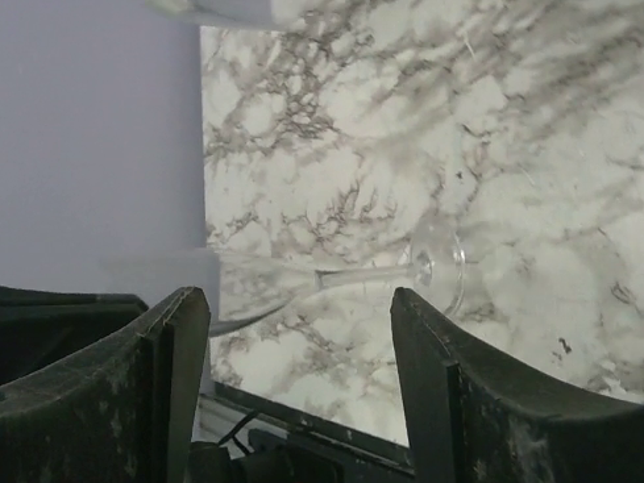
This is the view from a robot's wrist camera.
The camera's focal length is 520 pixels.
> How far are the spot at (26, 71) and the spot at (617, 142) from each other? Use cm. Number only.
77.3
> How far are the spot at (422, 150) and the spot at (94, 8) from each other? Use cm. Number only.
65.9
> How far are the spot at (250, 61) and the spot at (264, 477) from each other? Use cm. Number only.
50.1
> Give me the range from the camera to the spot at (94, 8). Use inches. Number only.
31.5
